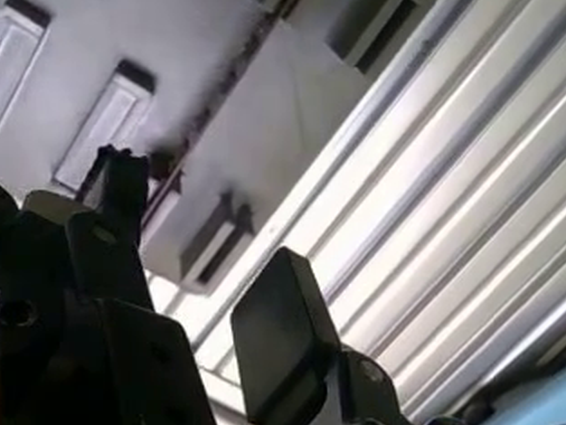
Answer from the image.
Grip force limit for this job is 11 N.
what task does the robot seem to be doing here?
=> Can't tell for sure, the gripper is just near a ribbed panel and a grey surface with nothing clearly being handled.
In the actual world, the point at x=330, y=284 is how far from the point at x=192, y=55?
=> approximately 12.8 centimeters
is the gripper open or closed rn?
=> It looks open, with a gap between the fingers.
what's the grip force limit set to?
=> 11 N
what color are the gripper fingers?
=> Black
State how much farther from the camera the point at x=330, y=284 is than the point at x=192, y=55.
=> approximately 6.5 centimeters
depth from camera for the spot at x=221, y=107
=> approximately 28.9 centimeters
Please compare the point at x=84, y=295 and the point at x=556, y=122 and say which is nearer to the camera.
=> the point at x=84, y=295
